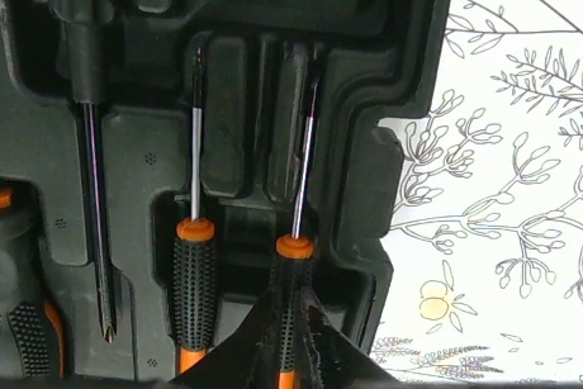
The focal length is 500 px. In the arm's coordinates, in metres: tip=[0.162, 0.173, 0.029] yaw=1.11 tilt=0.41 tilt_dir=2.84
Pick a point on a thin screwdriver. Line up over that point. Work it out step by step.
Thin screwdriver: pixel (197, 248)
Going straight down, the gripper lands at: (293, 252)
Gap right in the image ~ -0.025 m
Gap up in the image ~ 0.015 m
Image right, in the arm's axes = (cos(yaw), sin(yaw)) = (cos(1.11), sin(1.11)) = (0.445, 0.896)
Image up, in the arm's axes = (-sin(yaw), cos(yaw)) = (-0.896, 0.445)
Move = gap right * image right + gap up * image up = -0.025 * (0.445, 0.896) + 0.015 * (-0.896, 0.445) = (-0.025, -0.016) m
Goal = tip + move = (0.162, 0.173) + (-0.025, -0.016) = (0.137, 0.157) m
Distance to move = sqrt((-0.025)**2 + (-0.016)**2) = 0.030 m
Lined up before moving (within 0.02 m)? 0.030 >= 0.02, so no
